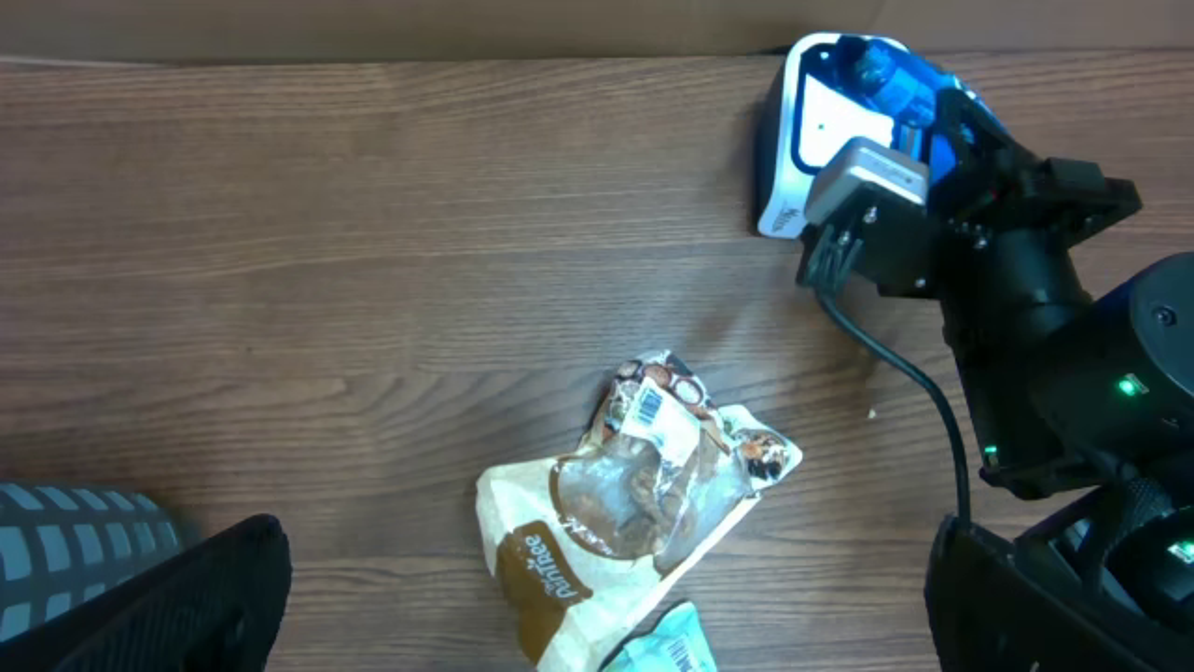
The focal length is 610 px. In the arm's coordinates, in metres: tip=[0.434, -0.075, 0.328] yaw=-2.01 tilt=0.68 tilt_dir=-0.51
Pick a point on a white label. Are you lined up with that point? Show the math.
White label: pixel (661, 420)
Spot straight below the gripper: (568, 497)
Gap right in the image ~ 0.057 m
Gap up in the image ~ 0.048 m
Image right, in the arm's axes = (cos(yaw), sin(yaw)) = (cos(-2.01), sin(-2.01)) = (-0.425, -0.905)
Image up, in the arm's axes = (-sin(yaw), cos(yaw)) = (0.905, -0.425)
Move = gap right * image right + gap up * image up = 0.057 * (-0.425, -0.905) + 0.048 * (0.905, -0.425) = (0.019, -0.072) m
New position = tip + move = (0.434, -0.075) + (0.019, -0.072) = (0.453, -0.147) m
Length of the move = sqrt(0.019**2 + (-0.072)**2) = 0.074 m
Lined up (within 0.02 m)? 0.074 >= 0.02, so no
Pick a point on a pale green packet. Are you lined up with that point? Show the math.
Pale green packet: pixel (653, 646)
Spot straight below the gripper: (568, 497)
Gap right in the image ~ 0.057 m
Gap up in the image ~ -0.093 m
Image right, in the arm's axes = (cos(yaw), sin(yaw)) = (cos(-2.01), sin(-2.01)) = (-0.425, -0.905)
Image up, in the arm's axes = (-sin(yaw), cos(yaw)) = (0.905, -0.425)
Move = gap right * image right + gap up * image up = 0.057 * (-0.425, -0.905) + (-0.093) * (0.905, -0.425) = (-0.108, -0.012) m
New position = tip + move = (0.434, -0.075) + (-0.108, -0.012) = (0.326, -0.087) m
Length of the move = sqrt((-0.108)**2 + (-0.012)**2) = 0.109 m
Lined up (within 0.02 m)? 0.109 >= 0.02, so no
